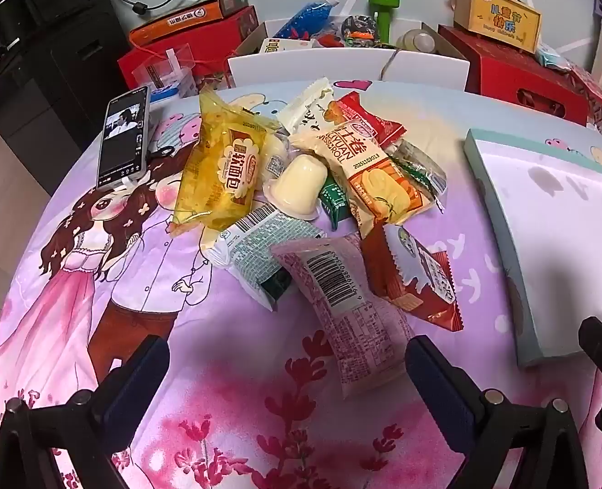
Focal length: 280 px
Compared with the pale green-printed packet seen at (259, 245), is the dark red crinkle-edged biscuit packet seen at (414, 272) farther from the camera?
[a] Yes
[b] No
b
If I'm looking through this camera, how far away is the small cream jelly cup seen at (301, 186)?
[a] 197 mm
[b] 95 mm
a
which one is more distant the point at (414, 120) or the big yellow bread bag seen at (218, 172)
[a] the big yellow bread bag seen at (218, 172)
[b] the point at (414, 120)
b
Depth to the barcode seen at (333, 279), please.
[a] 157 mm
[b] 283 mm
a
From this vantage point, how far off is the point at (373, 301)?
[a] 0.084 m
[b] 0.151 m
b
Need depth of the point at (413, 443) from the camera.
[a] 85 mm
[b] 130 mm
b
